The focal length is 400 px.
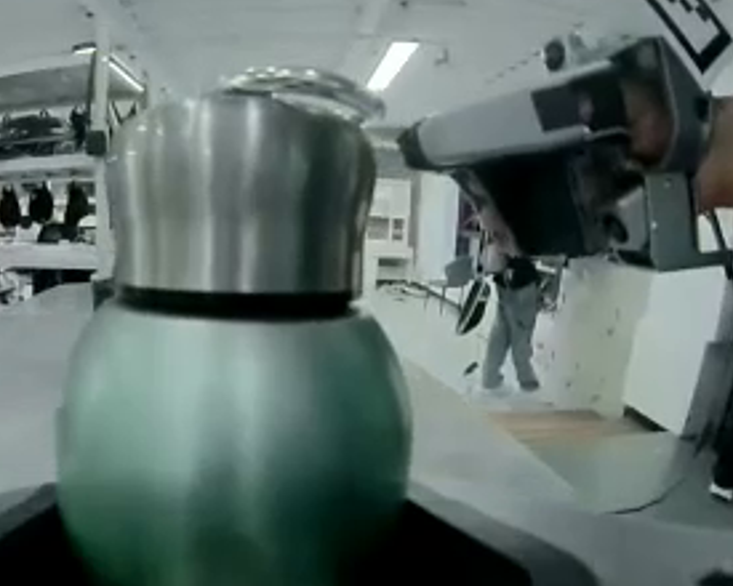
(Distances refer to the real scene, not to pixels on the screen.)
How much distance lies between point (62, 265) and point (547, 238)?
5.564ft

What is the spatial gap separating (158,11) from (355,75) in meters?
2.348

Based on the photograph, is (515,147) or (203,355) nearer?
(203,355)

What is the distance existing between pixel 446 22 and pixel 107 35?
2977 mm

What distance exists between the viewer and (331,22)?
124.45 inches

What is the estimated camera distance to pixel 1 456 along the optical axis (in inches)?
8.05

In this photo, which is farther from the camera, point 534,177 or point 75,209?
point 75,209

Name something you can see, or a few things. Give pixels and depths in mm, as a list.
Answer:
- steel lid (241, 195): 69 mm

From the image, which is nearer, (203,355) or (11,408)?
(203,355)

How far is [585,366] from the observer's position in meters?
2.923

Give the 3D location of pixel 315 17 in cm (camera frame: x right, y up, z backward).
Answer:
(-29.2, 233.0, -303.4)

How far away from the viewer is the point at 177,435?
64mm

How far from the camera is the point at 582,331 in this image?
300.7 centimetres

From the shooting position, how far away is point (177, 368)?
66 millimetres

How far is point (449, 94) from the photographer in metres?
5.412

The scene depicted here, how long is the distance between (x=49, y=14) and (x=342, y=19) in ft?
8.074

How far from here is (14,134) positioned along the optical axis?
47.77 inches

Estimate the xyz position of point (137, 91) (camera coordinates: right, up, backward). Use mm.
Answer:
(-1119, 1075, -1708)
